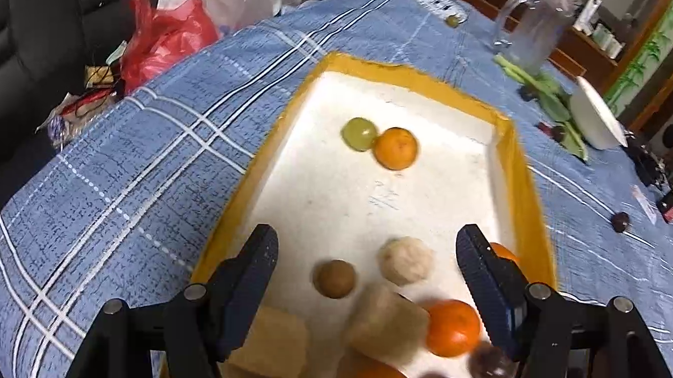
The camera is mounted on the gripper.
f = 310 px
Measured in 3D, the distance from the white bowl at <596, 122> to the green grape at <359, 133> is 40.3 centimeters.
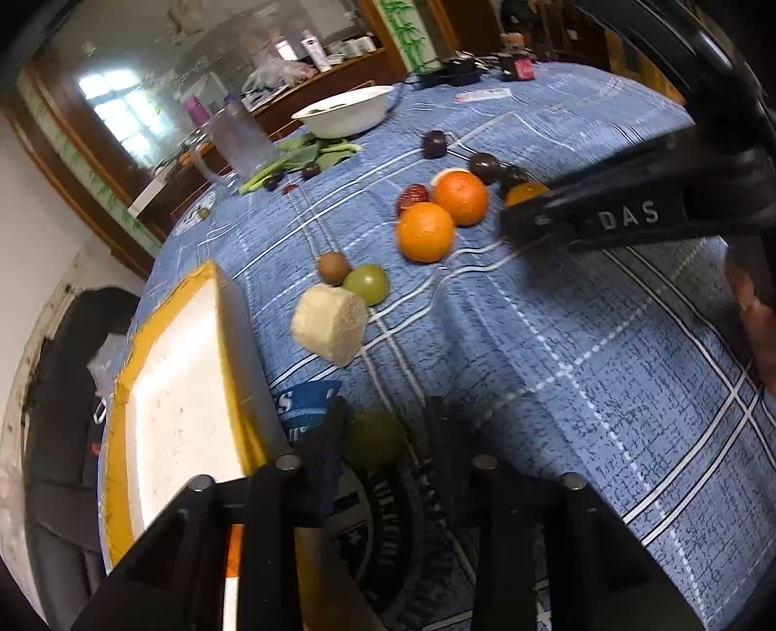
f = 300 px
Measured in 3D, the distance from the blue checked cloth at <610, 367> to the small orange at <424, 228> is 11.9 centimeters.
